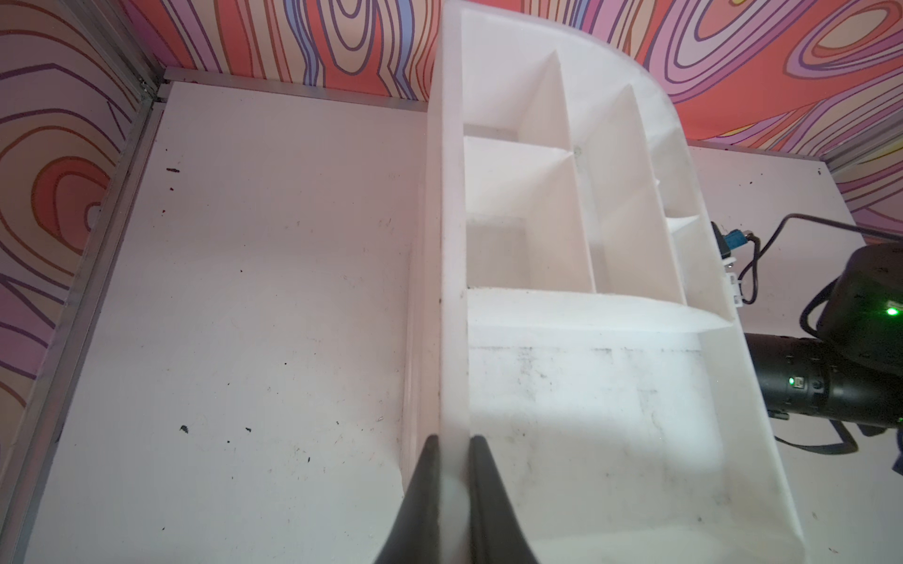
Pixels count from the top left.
Operator check: the white organizer located at (578, 353) left or right of TCP?
=> right
What's the range from the camera to the white organizer located at (578, 353) (centimetres)? Round it. Just the number.
=> 17
